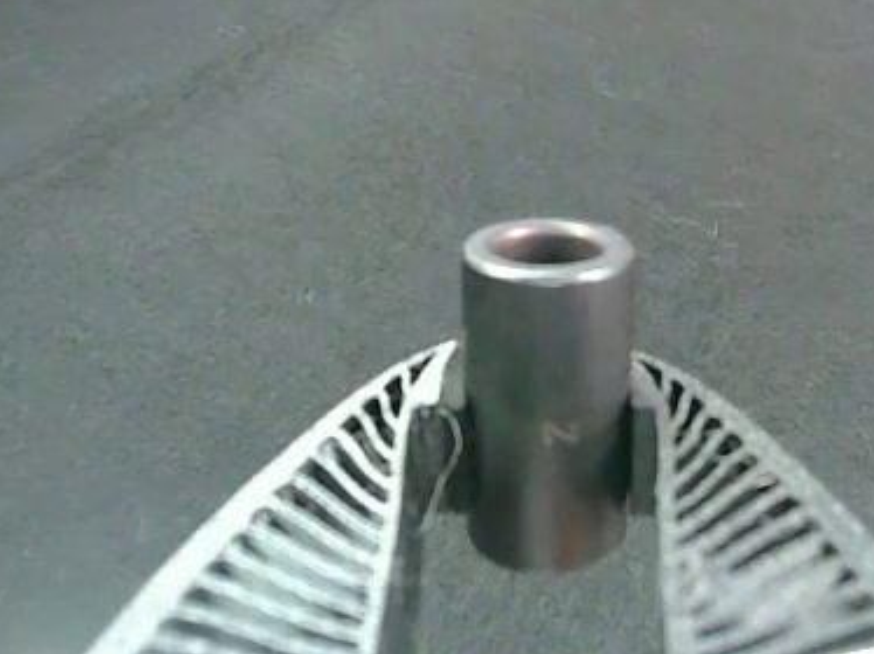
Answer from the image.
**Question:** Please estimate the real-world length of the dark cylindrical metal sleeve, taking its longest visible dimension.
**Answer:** 1.6 in

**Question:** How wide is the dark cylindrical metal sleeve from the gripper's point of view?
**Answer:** 0.7 in

